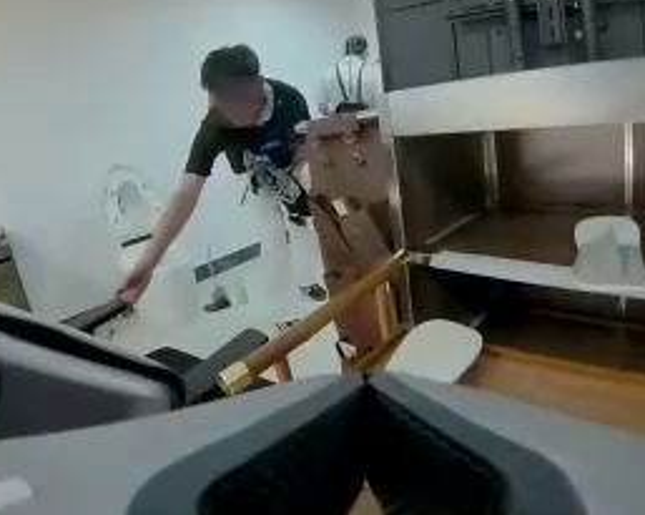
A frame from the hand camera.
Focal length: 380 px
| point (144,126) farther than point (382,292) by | 69.8 inches |
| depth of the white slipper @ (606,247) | 18.5 inches |
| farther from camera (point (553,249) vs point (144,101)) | point (144,101) |
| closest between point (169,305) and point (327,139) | point (327,139) |
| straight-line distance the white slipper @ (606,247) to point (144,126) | 106.1 inches |
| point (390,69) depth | 49.3 inches |
